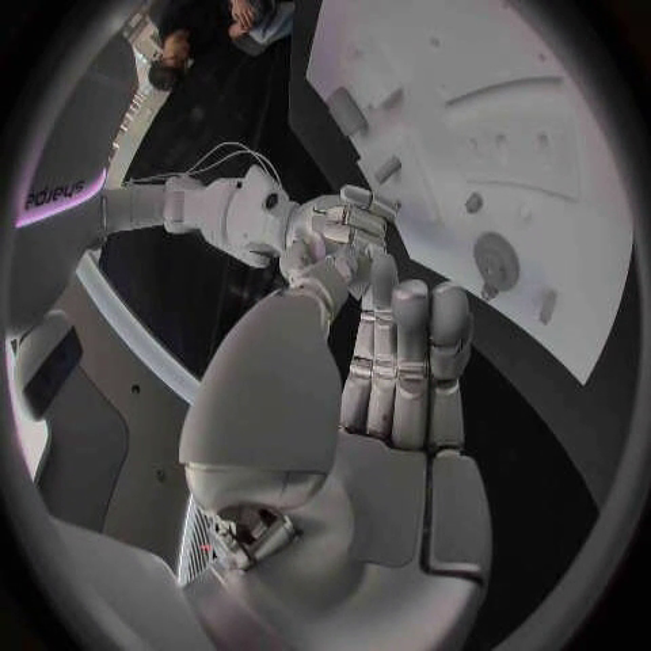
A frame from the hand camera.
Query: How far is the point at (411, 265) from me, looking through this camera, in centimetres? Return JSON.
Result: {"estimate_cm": 46}
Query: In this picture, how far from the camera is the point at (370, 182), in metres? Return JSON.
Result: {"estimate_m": 0.31}
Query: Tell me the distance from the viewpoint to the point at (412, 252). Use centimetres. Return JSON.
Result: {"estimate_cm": 40}
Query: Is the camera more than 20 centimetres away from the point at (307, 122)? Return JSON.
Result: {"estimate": true}
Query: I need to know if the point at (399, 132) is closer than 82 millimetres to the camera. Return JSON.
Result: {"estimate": false}
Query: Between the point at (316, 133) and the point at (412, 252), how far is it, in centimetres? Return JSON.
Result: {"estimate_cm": 35}
